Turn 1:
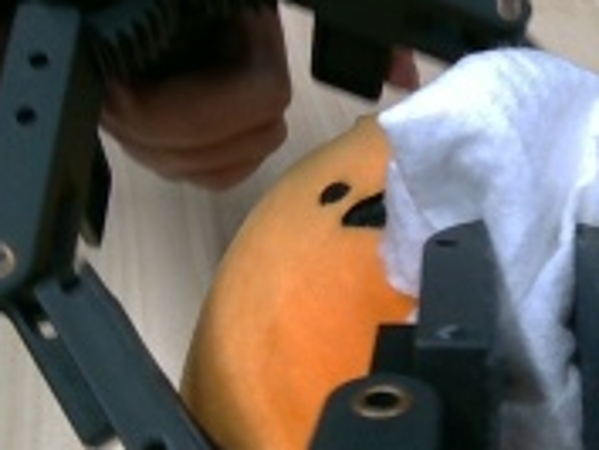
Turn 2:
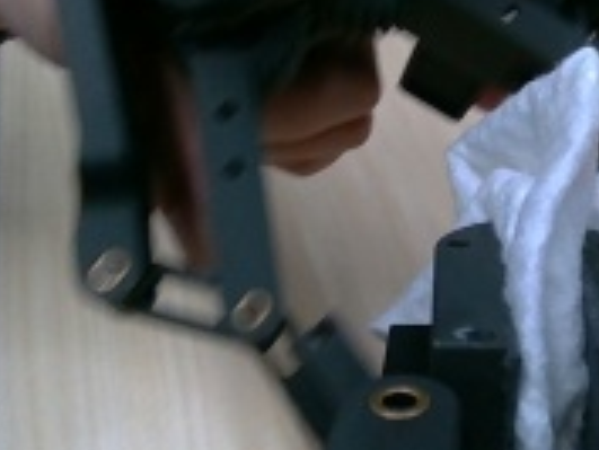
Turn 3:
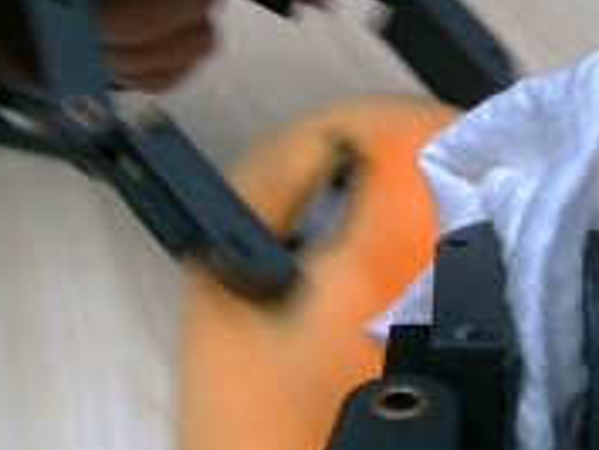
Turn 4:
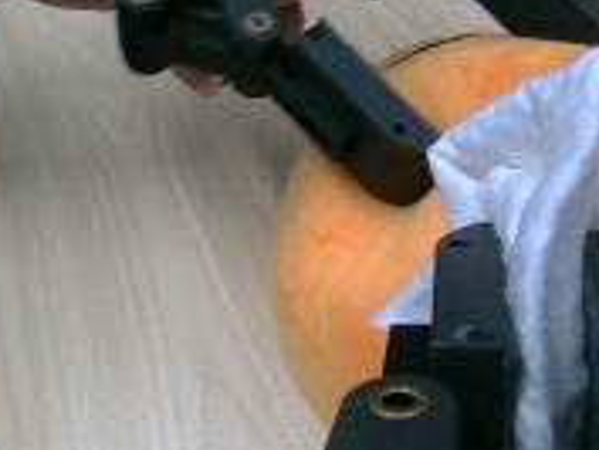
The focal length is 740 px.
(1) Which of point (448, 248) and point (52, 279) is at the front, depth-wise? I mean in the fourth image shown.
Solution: Point (448, 248).
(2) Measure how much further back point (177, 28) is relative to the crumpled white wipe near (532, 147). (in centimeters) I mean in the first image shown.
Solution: by 5.3 centimetres
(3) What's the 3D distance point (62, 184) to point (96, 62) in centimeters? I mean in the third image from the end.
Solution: ~19.3 centimetres
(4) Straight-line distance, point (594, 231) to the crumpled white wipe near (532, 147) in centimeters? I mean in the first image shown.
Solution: Close to 1.6 centimetres.
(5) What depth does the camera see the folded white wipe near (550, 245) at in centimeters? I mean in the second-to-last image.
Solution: It's roughly 8.7 centimetres from the lens.
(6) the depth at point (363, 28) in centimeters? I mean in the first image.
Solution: I'd estimate 15.1 centimetres.
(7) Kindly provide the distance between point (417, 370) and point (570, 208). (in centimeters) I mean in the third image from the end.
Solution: approx 2.9 centimetres
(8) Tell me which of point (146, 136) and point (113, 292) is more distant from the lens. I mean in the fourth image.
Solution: Point (146, 136) is further.
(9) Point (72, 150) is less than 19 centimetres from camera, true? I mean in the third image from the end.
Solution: no
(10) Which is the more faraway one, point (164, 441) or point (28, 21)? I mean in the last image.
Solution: It would be point (28, 21).
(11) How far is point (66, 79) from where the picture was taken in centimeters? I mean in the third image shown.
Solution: Maybe 13.9 centimetres.
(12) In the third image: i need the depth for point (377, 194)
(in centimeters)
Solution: That's 13.8 centimetres.
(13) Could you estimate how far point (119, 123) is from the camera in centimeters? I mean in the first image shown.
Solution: 17.3 centimetres.
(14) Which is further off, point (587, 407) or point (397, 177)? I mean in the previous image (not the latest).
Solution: Point (397, 177) lies farther out.
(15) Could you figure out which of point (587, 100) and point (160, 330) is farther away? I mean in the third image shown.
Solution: point (160, 330)
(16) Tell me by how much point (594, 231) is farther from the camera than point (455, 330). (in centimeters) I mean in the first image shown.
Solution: Looks like 2.1 centimetres.
